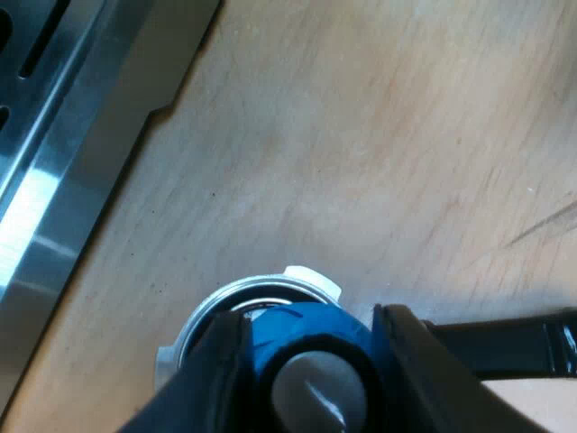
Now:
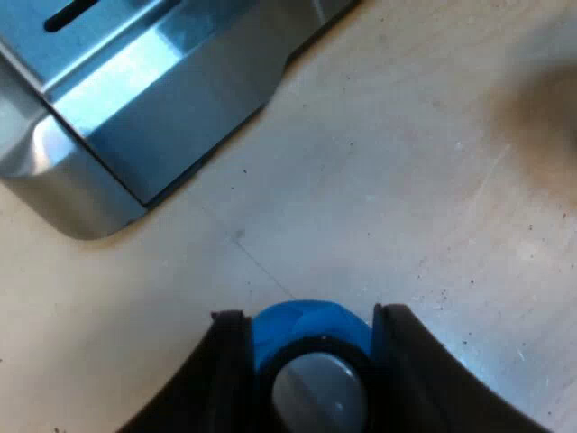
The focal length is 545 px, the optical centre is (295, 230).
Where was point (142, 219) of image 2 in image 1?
out of view
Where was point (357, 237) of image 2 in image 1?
out of view
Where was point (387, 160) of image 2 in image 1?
out of view
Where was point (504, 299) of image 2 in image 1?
out of view
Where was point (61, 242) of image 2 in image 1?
out of view
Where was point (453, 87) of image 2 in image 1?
[147, 387]
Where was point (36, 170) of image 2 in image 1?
out of view
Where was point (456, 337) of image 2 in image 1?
out of view
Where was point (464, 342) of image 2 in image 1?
out of view
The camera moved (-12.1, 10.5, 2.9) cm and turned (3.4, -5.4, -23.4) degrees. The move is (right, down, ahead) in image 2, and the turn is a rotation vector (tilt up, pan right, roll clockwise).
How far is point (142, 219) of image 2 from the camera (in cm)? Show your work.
In image 1: out of view, so can't triangulate
Depth: about 18.9 cm
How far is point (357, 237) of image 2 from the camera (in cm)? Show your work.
In image 1: out of view, so can't triangulate
Depth: about 18.6 cm
